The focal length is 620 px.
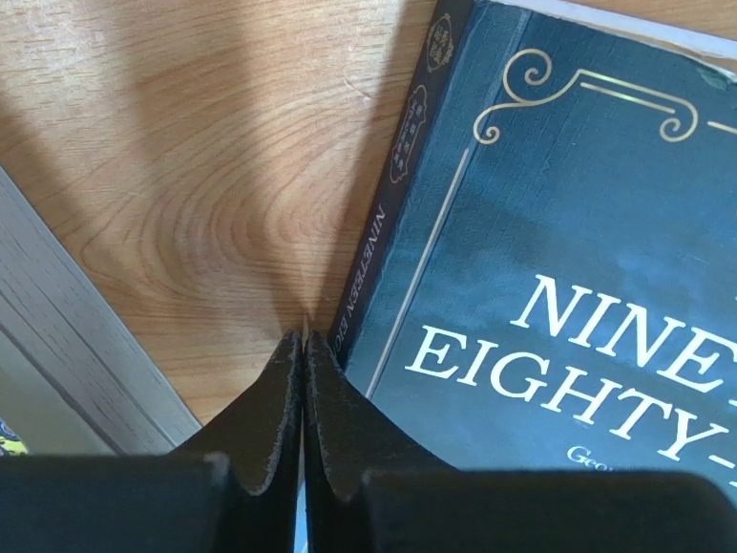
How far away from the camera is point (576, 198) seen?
0.372 ft

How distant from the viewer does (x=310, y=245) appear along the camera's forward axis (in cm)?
13.6

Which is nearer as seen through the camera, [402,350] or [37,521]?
[37,521]

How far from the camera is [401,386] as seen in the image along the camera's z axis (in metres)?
0.140

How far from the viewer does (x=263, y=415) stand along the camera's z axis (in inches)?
3.55

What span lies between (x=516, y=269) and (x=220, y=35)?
0.070m

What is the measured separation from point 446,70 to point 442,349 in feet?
0.189

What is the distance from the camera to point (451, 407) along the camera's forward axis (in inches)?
5.59

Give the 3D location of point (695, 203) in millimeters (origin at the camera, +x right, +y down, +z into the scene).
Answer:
(56, -13, 112)

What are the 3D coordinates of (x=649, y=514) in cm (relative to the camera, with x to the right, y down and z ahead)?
(1.4, 1.2, 3.3)

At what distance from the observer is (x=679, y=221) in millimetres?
114

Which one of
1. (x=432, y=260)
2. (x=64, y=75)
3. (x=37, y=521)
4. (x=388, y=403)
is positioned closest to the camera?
(x=37, y=521)

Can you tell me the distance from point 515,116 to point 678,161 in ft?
0.092

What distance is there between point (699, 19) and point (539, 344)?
69 mm

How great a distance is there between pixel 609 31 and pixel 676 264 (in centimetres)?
4.4

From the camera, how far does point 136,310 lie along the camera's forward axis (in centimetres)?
13.7

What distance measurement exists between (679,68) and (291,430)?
0.082m

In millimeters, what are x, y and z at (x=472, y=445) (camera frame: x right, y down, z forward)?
(24, 39, 147)

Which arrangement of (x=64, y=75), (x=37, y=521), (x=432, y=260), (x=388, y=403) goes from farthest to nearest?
(x=388, y=403) → (x=432, y=260) → (x=64, y=75) → (x=37, y=521)

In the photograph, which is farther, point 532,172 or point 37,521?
point 532,172

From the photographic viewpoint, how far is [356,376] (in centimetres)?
14.0

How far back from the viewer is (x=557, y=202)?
0.114m

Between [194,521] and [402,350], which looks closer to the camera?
[194,521]
